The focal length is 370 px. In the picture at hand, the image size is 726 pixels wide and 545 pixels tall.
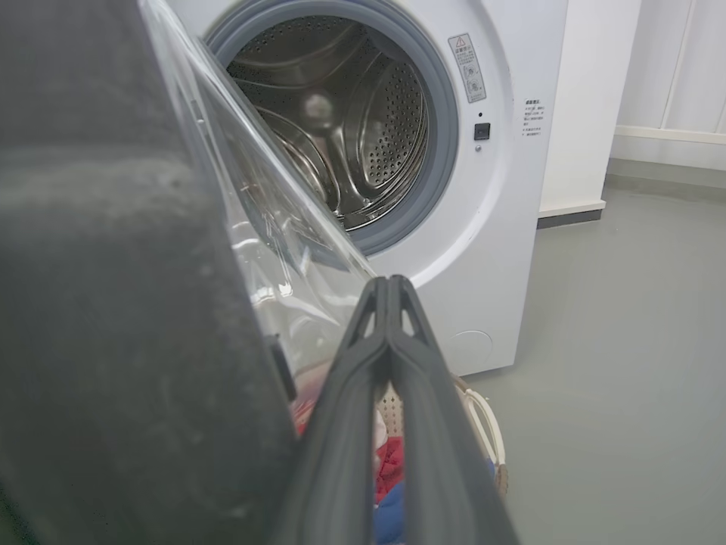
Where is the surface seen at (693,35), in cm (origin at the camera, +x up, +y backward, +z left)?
(100.2, -133.5, -138.3)

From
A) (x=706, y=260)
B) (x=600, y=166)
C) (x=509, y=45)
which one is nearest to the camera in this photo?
(x=509, y=45)

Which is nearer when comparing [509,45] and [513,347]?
[509,45]

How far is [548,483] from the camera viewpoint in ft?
1.803

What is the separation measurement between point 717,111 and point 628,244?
0.995m

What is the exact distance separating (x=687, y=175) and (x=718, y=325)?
3.657ft

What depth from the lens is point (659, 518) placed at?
477 millimetres

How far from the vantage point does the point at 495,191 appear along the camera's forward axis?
52.4cm

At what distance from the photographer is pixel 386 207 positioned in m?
0.565

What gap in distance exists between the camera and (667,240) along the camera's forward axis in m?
1.103

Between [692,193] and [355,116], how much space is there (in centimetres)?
150.8

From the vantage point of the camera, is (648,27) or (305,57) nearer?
(305,57)

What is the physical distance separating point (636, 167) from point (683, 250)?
2.357ft

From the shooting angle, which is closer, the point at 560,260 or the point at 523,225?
the point at 523,225

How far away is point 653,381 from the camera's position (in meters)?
0.669

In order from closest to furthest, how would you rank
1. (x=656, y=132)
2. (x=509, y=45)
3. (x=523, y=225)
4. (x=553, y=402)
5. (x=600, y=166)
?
(x=509, y=45) → (x=523, y=225) → (x=553, y=402) → (x=600, y=166) → (x=656, y=132)

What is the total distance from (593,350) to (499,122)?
56.2cm

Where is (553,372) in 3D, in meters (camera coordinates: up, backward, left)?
(-0.206, -0.730, -0.391)

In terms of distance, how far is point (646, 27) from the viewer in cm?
129.6

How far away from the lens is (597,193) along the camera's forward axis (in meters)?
1.227

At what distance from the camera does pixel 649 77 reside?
1.406 meters

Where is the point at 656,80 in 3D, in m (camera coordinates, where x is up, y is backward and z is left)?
(0.828, -1.416, -1.259)

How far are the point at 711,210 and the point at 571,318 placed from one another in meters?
0.978
